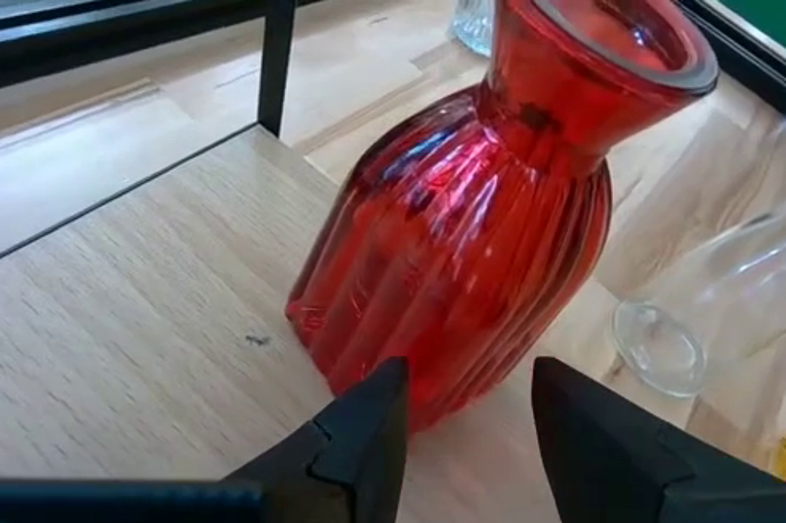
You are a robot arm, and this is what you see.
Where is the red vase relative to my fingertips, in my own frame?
Left: 0.4 cm / up: 2.9 cm / forward: 0.6 cm
